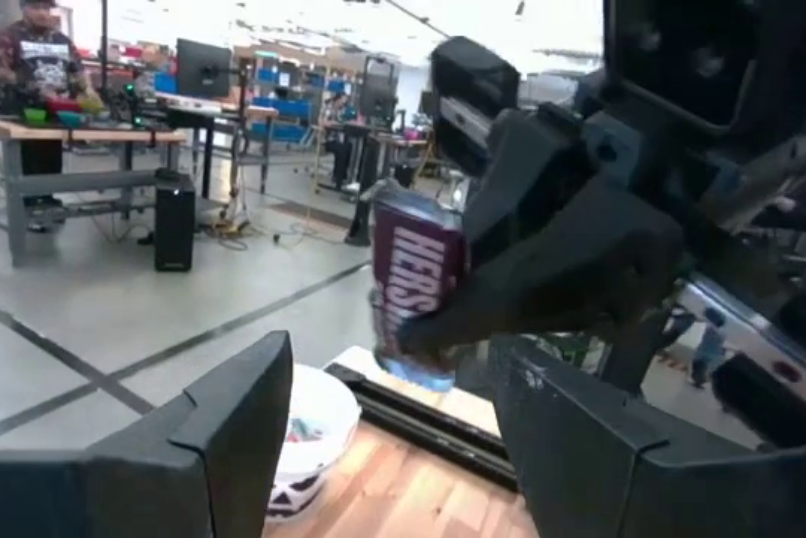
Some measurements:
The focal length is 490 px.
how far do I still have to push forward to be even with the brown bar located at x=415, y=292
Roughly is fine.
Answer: 4 cm along the approach axis.
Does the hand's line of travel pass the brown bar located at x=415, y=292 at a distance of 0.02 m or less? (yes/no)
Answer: yes
